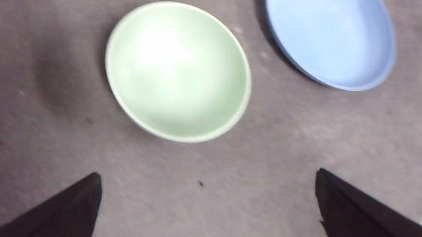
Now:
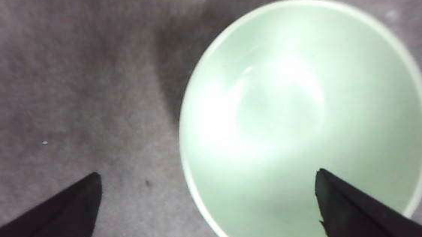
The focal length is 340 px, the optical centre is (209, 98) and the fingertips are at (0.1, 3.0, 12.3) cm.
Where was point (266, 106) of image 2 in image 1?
[160, 74]
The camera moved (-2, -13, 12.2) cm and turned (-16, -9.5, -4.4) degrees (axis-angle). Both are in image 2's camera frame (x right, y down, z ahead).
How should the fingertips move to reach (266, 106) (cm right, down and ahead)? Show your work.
In image 1: (160, 74)
Lens distortion: small
With the camera's turn undone = (160, 74) rotated by (16, 9.5, 4.4) degrees = (222, -27)
Shift in y = -27 − 106 = -133 px
Pixels from centre = -27 − 98 = -125 px
Depth = (focal length × move down − pixels from centre × move ahead) / shift = (340 × (-13) − (-125) × 12.2) / (-133) = (-4420 − (-1525)) / (-133) = -2895 / (-133) = 21.8 cm
Right of the camera = (x − centre x) × depth / focal length = (266 − 209) × 21.8 / 340 = 3.7 cm
Down from the camera = (y − centre y) × depth / focal length = (106 − 98) × 21.8 / 340 = 0.5 cm
Offset = (right, down, depth) − fingertips = (3.7, 0.5, 21.8) − (0.1, 3.0, 12.3) = (3.6, -2.5, 9.5) cm
Between the fingers? no
